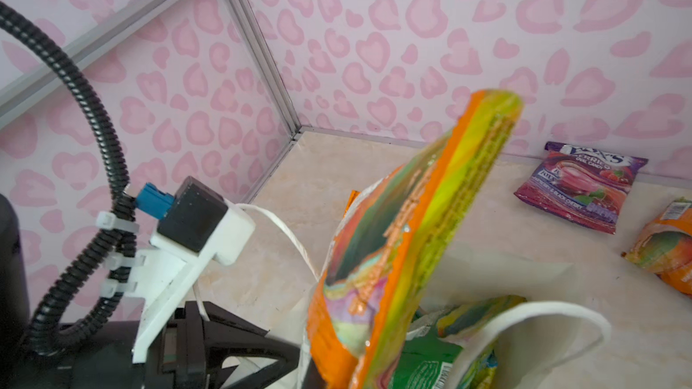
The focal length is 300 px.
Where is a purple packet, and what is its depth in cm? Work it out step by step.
Pixel: (578, 185)
Endpoints: (563, 218), (592, 148)
Span in pixels = √((592 − 563)² + (218 − 148)²) = 76 px
True span ≈ 12.5 cm
Distance from the camera = focal length × true span ÷ span in pixels = 300 × 12.5 ÷ 76 = 49.3 cm
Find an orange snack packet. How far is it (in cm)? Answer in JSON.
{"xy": [400, 236], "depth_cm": 6.6}
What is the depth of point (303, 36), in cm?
64.7
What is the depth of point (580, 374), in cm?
35.1
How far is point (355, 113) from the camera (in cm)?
73.1
